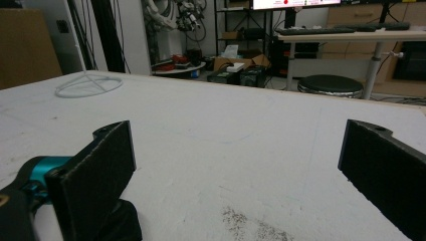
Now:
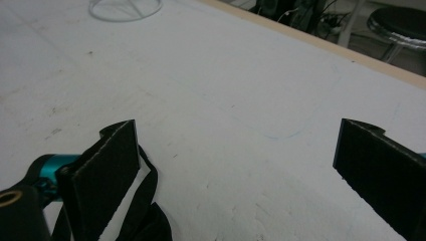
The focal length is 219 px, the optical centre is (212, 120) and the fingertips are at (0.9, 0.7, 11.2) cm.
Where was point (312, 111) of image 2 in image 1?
[257, 122]
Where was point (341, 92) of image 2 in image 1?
[277, 109]
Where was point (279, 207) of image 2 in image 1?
[241, 184]
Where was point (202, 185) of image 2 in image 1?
[167, 183]
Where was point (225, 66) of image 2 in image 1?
[180, 108]
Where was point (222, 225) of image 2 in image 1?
[189, 207]
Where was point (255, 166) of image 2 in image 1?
[214, 162]
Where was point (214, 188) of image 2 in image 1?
[179, 183]
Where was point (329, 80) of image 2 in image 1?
[266, 104]
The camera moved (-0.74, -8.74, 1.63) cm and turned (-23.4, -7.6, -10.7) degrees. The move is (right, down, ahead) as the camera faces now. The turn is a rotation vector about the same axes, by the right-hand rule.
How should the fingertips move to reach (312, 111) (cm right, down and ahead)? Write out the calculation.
Match in image 1: (257, 122)
Lens distortion: small
Corrected for the turn = (257, 122) rotated by (23.4, 7.6, 10.7) degrees = (301, 39)
Parallax in y = 39 - 111 = -72 px
Pixels from centre = 39 - 120 = -81 px
Depth = (focal length × move down - pixels from centre × move ahead) / parallax = (219 × (-8.74) - (-81) × 1.63) / (-72) = (-1914.06 - (-132.03)) / (-72) = -1782.03 / (-72) = 24.8 cm
Right of the camera ≈ 11.4 cm
Down from the camera ≈ -0.9 cm
Offset = (right, down, depth) - fingertips = (11.4, -0.9, 24.8) - (0.9, 0.7, 11.2) = (10.5, -1.6, 13.6) cm
Between the fingers? no
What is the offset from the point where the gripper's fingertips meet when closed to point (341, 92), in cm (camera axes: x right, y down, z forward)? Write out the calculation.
Match in image 1: (277, 109)
Lens distortion: small
Corrected for the turn = (277, 109) rotated by (23.4, 7.6, 10.7) degrees = (329, 27)
Parallax in y = 27 - 92 = -65 px
Pixels from centre = 27 - 120 = -93 px
Depth = (focal length × move down - pixels from centre × move ahead) / parallax = (219 × (-8.74) - (-93) × 1.63) / (-65) = (-1914.06 - (-151.59)) / (-65) = -1762.47 / (-65) = 27.1 cm
Right of the camera = (x - centre x) × depth / focal length = (341 - 212) × 27.1 / 219 = 16.0 cm
Down from the camera = (y - centre y) × depth / focal length = (92 - 120) × 27.1 / 219 = -3.5 cm
Offset = (right, down, depth) - fingertips = (16.0, -3.5, 27.1) - (0.9, 0.7, 11.2) = (15.1, -4.2, 15.9) cm
Between the fingers? no
